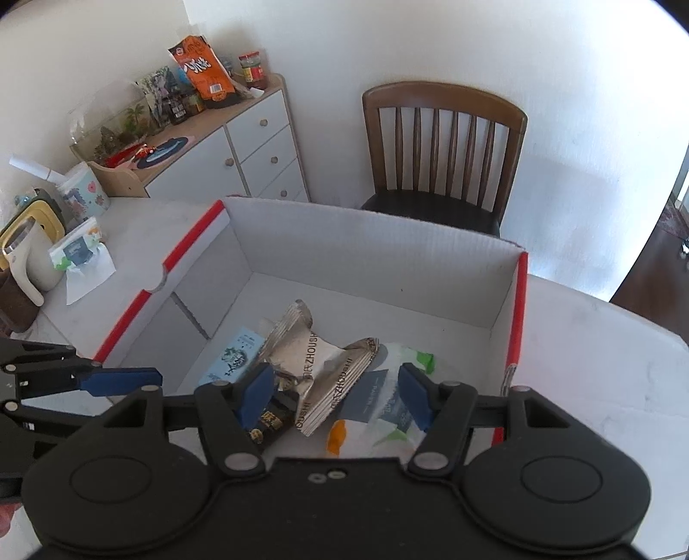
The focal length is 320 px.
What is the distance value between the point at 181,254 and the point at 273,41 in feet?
2.696

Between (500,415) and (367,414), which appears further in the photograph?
(367,414)

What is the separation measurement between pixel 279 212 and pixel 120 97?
0.730 meters

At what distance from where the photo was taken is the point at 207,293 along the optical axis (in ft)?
0.927

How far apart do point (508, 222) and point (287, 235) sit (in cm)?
85.0

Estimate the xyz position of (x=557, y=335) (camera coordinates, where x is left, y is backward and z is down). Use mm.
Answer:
(-207, -246, 41)

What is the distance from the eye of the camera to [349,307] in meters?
0.300

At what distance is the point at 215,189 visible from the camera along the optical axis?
708mm

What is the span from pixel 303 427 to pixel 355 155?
2.956 feet

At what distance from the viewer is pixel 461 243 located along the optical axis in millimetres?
205

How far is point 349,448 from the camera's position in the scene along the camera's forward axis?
0.182 meters

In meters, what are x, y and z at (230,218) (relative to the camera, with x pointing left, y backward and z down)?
(0.102, -0.286, -0.070)

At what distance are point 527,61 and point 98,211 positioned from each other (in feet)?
3.277

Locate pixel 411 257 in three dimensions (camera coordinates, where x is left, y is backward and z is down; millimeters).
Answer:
(-56, -235, -26)

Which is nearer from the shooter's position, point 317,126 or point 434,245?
point 434,245

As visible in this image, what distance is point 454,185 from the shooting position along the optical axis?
843 mm

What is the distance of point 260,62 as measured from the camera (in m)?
0.732

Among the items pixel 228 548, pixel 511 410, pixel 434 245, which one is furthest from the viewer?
pixel 434 245

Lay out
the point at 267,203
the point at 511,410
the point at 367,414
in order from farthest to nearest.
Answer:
the point at 267,203
the point at 367,414
the point at 511,410

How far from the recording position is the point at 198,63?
0.617 metres

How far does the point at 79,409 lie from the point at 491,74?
976mm

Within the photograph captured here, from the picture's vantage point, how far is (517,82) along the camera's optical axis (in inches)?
21.27

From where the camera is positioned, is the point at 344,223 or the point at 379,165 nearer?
the point at 344,223
